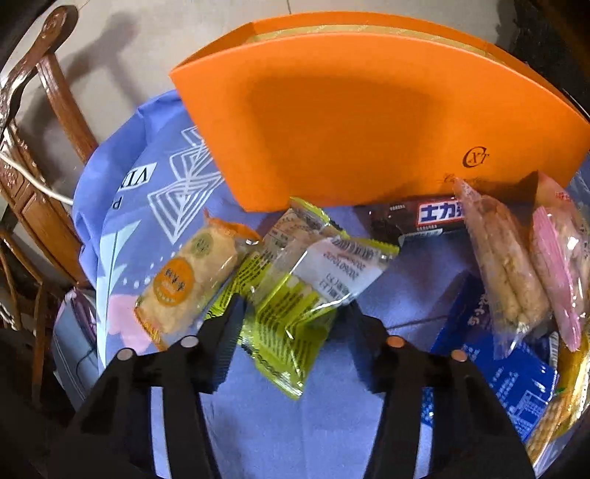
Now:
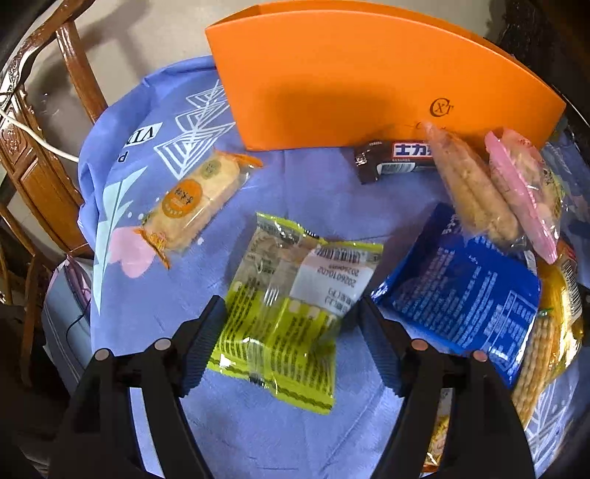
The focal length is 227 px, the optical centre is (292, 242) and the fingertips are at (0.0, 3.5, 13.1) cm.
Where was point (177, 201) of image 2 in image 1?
[168, 285]
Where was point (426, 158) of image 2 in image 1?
[455, 221]
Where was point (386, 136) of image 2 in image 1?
[409, 193]
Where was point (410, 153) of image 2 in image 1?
[437, 217]
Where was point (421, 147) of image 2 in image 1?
[450, 207]
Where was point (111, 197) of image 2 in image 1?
[107, 250]
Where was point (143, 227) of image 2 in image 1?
[137, 306]
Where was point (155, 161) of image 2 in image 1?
[148, 215]
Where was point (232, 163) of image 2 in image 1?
[225, 239]
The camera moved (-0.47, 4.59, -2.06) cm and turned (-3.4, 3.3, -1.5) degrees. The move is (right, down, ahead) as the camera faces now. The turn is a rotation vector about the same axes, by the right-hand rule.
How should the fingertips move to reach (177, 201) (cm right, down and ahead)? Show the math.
Match in image 1: (168, 285)
Lens distortion: too large to triangulate
Depth ~ 14.2 cm
Right of the camera ~ -8.0 cm
Down from the camera ~ -2.9 cm
From the fingertips = (right, down, depth) - fingertips = (-8.0, -2.9, 14.2) - (0.0, 3.5, 13.1) = (-8.0, -6.4, 1.1) cm
Between the fingers? no
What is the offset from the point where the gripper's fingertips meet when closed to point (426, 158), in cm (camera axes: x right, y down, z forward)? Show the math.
Match in image 1: (455, 221)
Lens distortion: too large to triangulate
Depth ~ 14.3 cm
Right of the camera ~ 10.3 cm
Down from the camera ~ -6.4 cm
From the fingertips = (right, down, depth) - fingertips = (10.3, -6.4, 14.3) - (0.0, 3.5, 13.1) = (10.3, -9.9, 1.2) cm
Between the fingers? no
